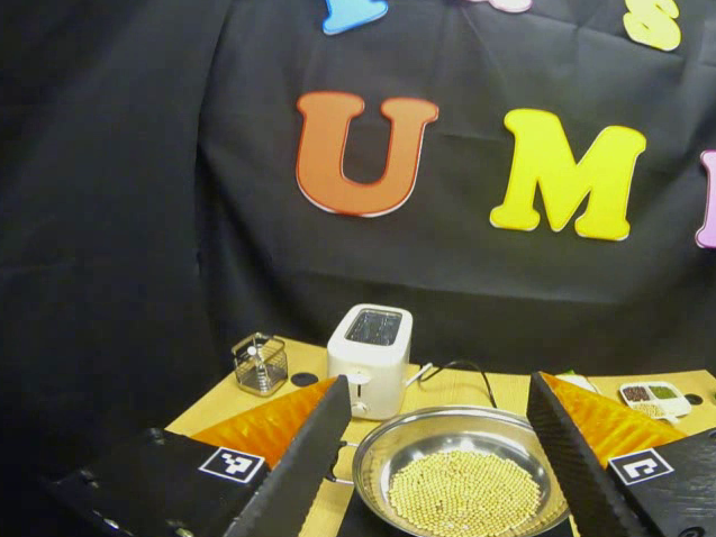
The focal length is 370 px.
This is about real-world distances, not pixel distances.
The segment joining point column 420, row 234 and point column 423, row 3 has a length of 58 cm.
Point column 297, row 464 and point column 495, row 485 sit about 38 cm from each other.
From the viewpoint of this photo, point column 297, row 464 is 9 cm away.
From the viewpoint of this photo, point column 495, row 485 is 34 cm away.
From the lens, point column 423, row 3 is about 57 cm away.
